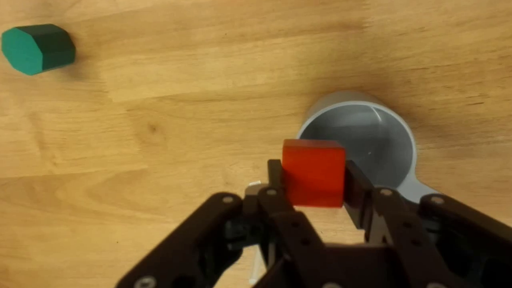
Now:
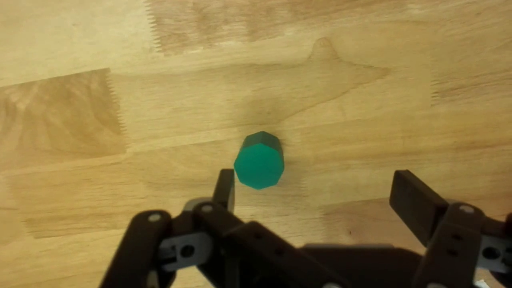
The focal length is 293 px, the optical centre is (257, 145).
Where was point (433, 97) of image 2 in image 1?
out of view
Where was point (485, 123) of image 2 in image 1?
[251, 13]
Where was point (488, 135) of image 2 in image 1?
[256, 27]
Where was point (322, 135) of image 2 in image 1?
[104, 28]
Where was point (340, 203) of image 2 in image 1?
[138, 99]
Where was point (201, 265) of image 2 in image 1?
on the gripper
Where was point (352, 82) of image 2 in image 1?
out of view
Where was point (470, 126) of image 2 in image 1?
[237, 16]
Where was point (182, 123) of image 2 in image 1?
out of view
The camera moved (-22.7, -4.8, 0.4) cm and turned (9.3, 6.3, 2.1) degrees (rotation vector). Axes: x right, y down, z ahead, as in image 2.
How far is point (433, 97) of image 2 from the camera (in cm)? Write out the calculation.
Match in image 1: out of view, so can't triangulate
Depth ≈ 24.3 cm
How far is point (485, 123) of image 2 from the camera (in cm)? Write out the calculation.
Match in image 1: (251, 13)
Lens distortion: small
With the camera's turn undone = (251, 13) rotated by (-9.3, -6.3, -2.1) degrees = (216, 67)
Disparity in x = 216 − 485 = -269 px
Pixels from centre = 216 − 257 = -41 px
Depth = (focal length × move right − pixels from centre × move ahead) / disparity = (293 × (-22.7) − (-41) × 0.4) / (-269) = (-6651.1 − (-16.4)) / (-269) = -6634.7 / (-269) = 24.7 cm
